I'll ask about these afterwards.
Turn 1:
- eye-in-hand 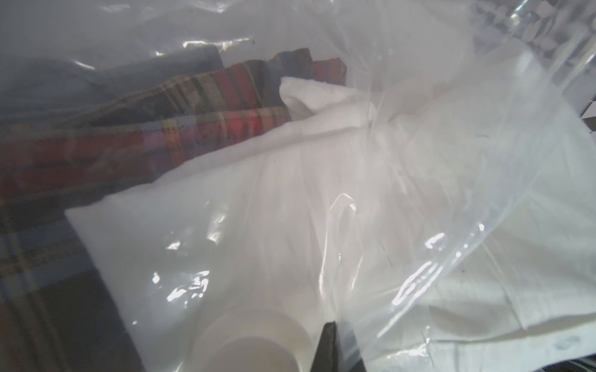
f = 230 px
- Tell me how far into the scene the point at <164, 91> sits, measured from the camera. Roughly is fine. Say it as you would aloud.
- Thirteen centimetres
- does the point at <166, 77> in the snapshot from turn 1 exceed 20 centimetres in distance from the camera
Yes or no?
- No
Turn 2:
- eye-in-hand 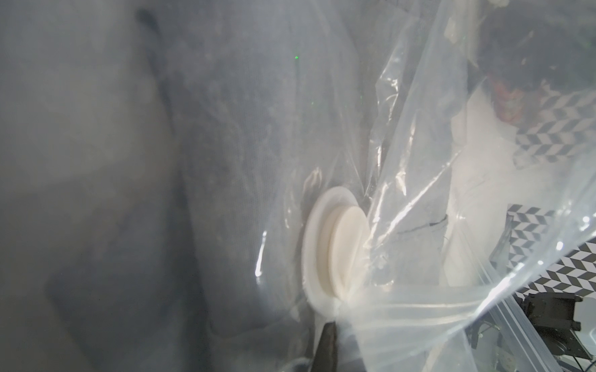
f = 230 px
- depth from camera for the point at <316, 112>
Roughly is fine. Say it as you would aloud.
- Eight centimetres
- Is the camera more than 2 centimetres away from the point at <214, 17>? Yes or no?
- Yes
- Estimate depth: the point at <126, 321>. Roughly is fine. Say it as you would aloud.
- Six centimetres
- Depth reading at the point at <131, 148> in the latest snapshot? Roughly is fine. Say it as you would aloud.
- Six centimetres
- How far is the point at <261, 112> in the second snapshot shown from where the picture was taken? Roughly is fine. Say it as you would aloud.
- Six centimetres
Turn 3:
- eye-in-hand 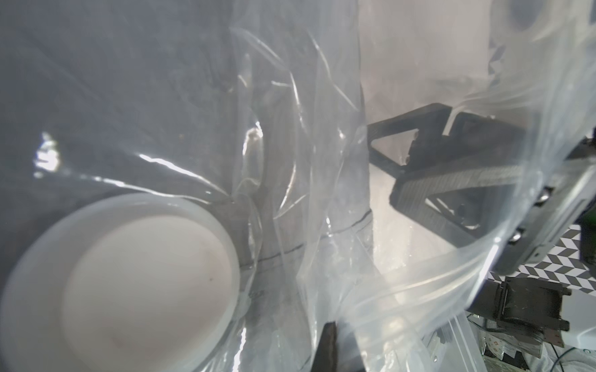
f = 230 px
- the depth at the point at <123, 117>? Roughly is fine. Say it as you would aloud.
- Seven centimetres
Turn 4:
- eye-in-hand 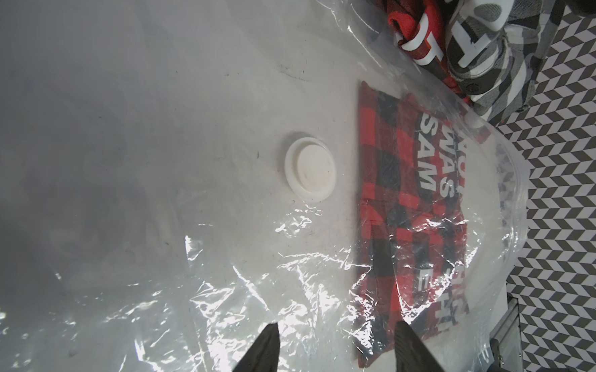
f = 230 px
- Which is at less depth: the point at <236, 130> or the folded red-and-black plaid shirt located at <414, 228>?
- The point at <236, 130>
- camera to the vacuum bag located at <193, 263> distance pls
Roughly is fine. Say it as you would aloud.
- Sixteen centimetres
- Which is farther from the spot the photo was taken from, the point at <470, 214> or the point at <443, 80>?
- The point at <470, 214>
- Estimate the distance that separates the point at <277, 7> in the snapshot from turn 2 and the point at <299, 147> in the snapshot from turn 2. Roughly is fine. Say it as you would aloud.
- Four centimetres
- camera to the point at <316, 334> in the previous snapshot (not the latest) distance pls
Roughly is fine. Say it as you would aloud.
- Eighteen centimetres
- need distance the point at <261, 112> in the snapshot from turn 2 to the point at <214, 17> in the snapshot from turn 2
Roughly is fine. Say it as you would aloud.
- Two centimetres
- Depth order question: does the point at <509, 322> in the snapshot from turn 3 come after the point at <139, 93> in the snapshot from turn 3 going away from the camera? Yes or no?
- Yes
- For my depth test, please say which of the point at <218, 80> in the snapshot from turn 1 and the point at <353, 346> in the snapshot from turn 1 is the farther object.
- The point at <218, 80> in the snapshot from turn 1
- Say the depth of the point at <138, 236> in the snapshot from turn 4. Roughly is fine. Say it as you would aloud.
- Fourteen centimetres
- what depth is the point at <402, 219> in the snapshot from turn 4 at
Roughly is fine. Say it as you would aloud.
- Twenty-six centimetres
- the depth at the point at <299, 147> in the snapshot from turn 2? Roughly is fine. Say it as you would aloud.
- Eight centimetres
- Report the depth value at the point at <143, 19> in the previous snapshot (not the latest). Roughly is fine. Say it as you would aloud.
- Seven centimetres
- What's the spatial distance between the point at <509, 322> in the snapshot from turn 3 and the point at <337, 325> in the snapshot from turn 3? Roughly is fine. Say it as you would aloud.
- Forty centimetres
